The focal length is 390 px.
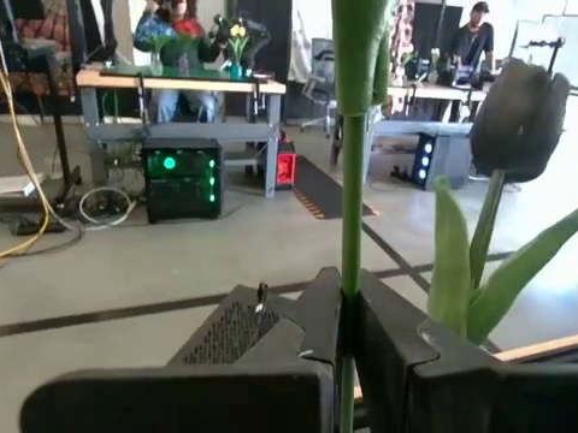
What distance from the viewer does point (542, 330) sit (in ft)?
6.064

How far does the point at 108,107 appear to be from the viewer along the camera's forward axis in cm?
271.8

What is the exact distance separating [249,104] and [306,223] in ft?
3.155

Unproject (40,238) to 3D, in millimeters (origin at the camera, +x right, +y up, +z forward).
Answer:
(-1464, -132, 2364)

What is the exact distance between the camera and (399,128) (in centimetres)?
342.1

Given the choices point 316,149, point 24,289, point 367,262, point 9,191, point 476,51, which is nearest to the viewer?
point 24,289

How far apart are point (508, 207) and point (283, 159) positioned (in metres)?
2.011

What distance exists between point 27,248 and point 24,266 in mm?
200

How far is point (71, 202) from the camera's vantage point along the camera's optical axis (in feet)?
8.651

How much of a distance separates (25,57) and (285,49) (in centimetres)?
312.0

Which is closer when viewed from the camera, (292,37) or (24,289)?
(24,289)

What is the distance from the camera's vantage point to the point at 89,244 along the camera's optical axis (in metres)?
2.343

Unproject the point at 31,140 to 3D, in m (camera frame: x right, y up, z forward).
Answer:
(-2.322, 0.692, 3.636)

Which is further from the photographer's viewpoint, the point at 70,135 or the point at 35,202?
the point at 70,135

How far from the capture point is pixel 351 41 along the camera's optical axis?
0.073 m

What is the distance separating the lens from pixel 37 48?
225.3 cm

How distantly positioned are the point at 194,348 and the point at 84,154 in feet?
9.575

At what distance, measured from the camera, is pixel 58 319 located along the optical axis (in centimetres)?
175.4

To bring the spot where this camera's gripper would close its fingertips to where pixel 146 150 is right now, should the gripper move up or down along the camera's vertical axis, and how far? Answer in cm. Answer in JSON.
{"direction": "up", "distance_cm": 42.8}

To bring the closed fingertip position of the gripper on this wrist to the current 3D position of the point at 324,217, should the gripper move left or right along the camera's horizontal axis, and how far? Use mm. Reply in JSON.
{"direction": "right", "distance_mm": 253}

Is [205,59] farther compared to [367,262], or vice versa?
[205,59]

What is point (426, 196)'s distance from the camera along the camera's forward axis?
11.165 ft

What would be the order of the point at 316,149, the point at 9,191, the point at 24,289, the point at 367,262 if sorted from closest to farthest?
1. the point at 24,289
2. the point at 367,262
3. the point at 9,191
4. the point at 316,149

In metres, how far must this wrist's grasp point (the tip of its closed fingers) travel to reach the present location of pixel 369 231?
2.674

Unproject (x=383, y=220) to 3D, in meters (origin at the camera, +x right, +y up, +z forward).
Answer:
(0.715, -0.032, 2.905)

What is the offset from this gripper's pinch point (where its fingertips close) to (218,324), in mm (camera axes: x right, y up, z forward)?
(-172, -220, 766)

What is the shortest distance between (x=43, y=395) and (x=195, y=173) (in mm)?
2662
